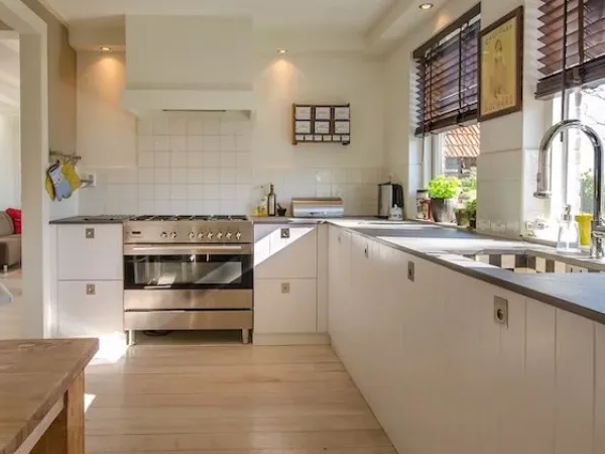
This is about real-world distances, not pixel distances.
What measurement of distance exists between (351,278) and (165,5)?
2076 millimetres

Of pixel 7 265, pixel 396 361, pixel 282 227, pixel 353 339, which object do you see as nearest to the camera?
pixel 396 361

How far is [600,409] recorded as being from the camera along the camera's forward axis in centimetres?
100

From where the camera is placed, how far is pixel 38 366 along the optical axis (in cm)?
92

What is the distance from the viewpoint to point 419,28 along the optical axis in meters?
3.71

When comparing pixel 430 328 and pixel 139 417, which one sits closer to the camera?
pixel 430 328

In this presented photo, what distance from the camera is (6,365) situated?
917 millimetres

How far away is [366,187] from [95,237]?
6.81 feet

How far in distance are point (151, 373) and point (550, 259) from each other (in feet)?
7.03

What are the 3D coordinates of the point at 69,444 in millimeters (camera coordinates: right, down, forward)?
(-412, 384, 948)

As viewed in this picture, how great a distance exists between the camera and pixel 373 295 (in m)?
2.57

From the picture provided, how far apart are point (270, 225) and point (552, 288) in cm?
259

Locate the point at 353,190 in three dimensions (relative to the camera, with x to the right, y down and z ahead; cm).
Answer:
(38, -28, 440)

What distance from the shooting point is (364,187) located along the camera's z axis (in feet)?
14.5

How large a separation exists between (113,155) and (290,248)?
154 cm

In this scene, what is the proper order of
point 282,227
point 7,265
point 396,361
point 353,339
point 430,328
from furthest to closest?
point 7,265
point 282,227
point 353,339
point 396,361
point 430,328

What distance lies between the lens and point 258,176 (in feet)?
14.0

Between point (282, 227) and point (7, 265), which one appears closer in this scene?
point (282, 227)

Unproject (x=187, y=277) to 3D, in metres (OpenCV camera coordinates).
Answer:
(-0.77, 0.34, 3.67)

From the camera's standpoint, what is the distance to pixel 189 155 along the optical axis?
416cm

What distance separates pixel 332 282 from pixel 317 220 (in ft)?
1.46

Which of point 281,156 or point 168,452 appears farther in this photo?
point 281,156

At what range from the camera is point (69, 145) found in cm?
388
